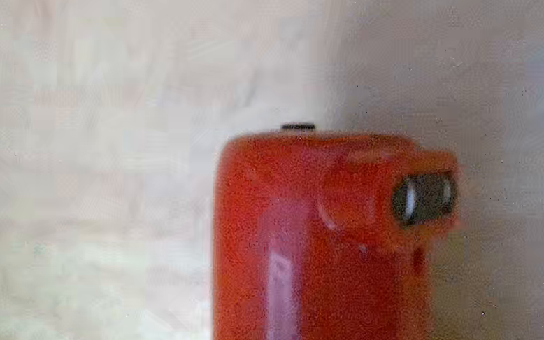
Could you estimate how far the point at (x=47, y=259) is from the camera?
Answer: ~13.4 centimeters
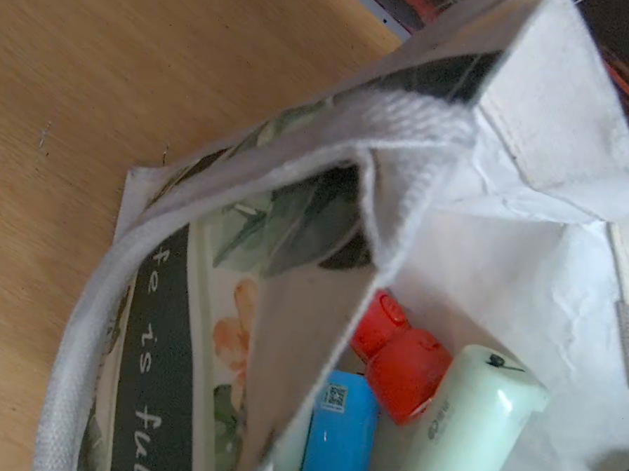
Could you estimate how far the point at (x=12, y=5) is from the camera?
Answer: ~29.3 centimeters
